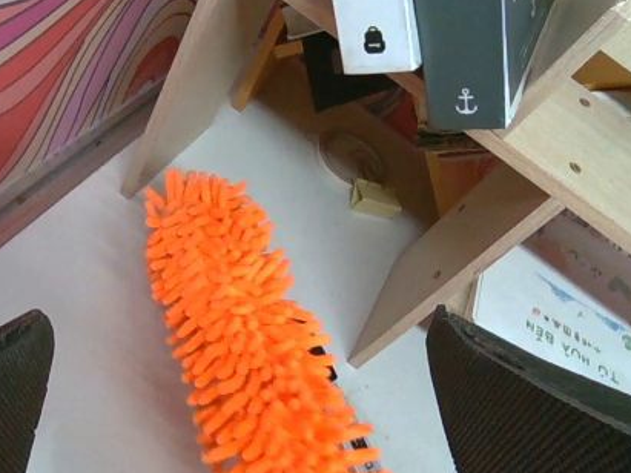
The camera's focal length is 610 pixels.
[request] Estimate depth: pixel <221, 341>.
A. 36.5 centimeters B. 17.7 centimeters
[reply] A
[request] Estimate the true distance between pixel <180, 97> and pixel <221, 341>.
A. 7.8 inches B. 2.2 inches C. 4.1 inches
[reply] A
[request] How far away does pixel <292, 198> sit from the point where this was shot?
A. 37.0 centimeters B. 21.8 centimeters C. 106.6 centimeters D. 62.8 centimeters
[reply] D
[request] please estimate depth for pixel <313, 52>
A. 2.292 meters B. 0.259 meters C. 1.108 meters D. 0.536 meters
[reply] D
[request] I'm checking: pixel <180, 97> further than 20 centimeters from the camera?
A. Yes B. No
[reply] A
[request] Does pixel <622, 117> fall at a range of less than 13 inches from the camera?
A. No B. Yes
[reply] A
